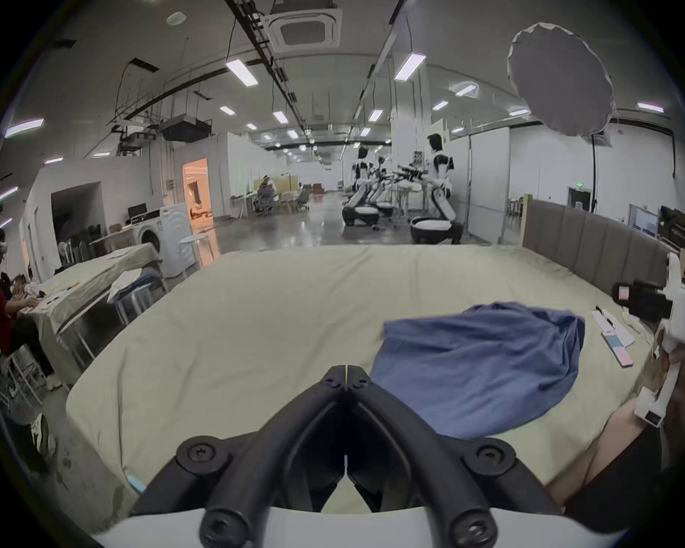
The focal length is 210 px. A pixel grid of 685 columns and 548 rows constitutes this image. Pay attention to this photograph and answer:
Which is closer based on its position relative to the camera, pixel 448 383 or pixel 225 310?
pixel 448 383

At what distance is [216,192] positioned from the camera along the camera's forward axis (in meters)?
6.100

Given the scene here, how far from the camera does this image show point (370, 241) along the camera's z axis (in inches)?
121.69

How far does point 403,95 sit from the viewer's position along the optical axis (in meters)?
4.597

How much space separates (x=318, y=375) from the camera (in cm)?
34.6

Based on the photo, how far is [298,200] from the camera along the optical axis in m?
7.010

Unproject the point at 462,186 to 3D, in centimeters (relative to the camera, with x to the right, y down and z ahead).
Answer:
(215.1, -159.9, 320.0)

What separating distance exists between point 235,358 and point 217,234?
201.45 inches

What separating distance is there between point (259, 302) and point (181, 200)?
8166 mm

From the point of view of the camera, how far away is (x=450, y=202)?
368.6cm

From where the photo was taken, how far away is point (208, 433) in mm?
218

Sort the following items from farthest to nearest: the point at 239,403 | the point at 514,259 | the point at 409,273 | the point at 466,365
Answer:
the point at 514,259 → the point at 409,273 → the point at 466,365 → the point at 239,403

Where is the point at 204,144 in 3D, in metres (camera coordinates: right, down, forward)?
(-4.740, -4.442, 5.342)

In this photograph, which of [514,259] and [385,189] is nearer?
[514,259]

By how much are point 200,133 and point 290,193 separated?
3919mm

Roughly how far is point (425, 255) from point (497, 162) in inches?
102.96

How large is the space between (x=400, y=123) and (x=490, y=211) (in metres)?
4.279

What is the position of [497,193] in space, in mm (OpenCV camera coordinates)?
(2203, -1159, 2344)

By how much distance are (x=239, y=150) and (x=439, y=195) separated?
721.3 centimetres

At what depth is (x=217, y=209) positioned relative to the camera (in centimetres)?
634.7

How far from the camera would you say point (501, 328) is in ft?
1.305

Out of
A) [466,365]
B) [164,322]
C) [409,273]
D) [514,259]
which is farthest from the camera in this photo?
[514,259]

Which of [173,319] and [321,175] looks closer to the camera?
[173,319]
